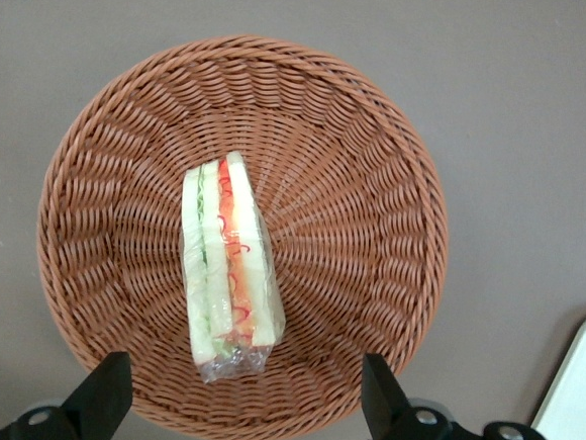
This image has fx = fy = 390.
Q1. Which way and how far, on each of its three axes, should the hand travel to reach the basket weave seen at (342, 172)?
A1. 63 millimeters right, 75 millimeters up and 163 millimeters forward in the hand's frame.

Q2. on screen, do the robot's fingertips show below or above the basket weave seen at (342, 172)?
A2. The robot's fingertips appear below the basket weave seen at (342, 172) in the 2D image.

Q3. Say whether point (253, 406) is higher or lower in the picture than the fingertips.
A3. In the picture, point (253, 406) appears lower than the fingertips.

